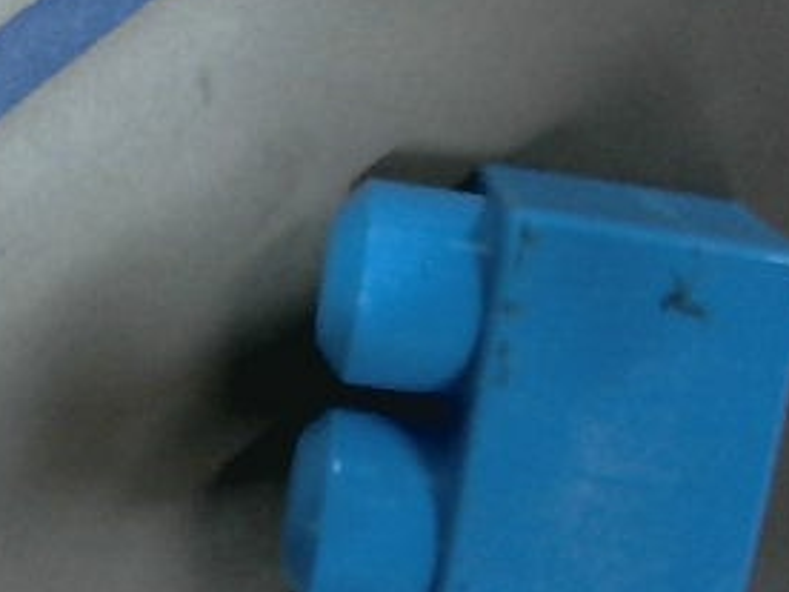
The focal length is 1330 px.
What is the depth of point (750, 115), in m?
0.188
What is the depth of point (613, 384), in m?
0.162
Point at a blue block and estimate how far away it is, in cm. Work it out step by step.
Location: (518, 567)
Endpoints: (294, 479), (754, 554)
Size in the image = √((754 - 294)² + (554 - 479)²) = 466 px
Physical size ≈ 5.9 cm
Distance from the camera = focal length × physical size / size in the image = 1330 × 5.9 / 466 = 16.8 cm
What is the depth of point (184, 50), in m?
0.188
